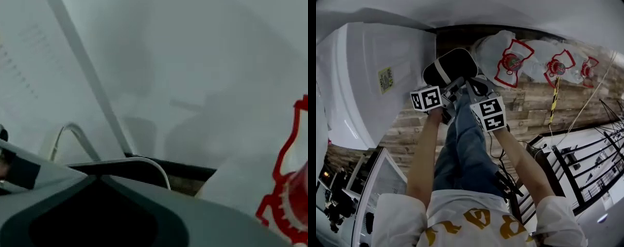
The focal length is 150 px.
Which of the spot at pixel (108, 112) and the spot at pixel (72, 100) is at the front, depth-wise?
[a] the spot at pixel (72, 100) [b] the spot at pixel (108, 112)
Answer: [a]
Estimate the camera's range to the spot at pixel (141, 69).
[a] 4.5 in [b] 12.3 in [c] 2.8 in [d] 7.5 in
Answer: [b]
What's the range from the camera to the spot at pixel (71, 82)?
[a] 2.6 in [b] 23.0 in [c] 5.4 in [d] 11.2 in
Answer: [d]
